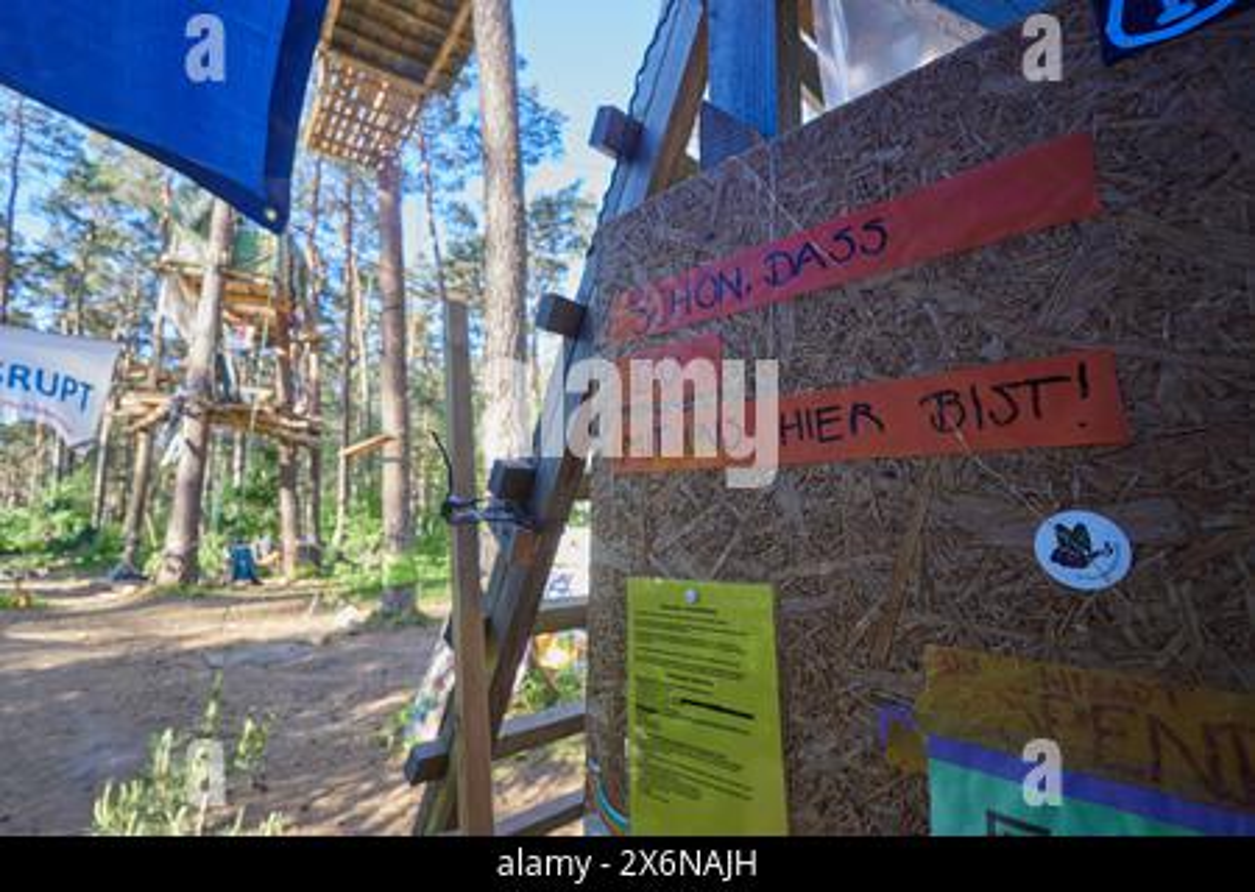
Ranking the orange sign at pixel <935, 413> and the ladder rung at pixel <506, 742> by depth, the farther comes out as the ladder rung.
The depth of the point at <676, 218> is 119 cm.
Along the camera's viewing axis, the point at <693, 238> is 116 cm out.
